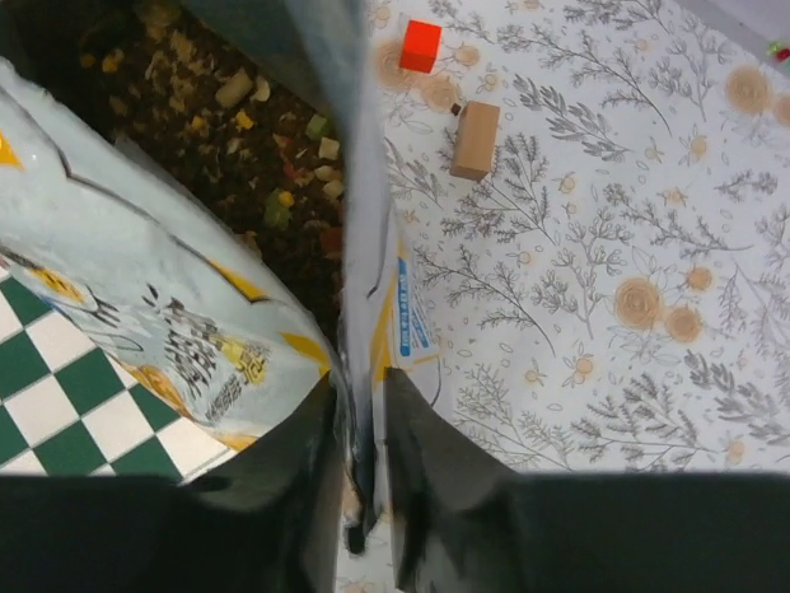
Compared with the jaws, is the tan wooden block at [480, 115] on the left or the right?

right

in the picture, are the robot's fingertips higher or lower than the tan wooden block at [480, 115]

lower

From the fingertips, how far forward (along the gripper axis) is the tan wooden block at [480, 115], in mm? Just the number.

284

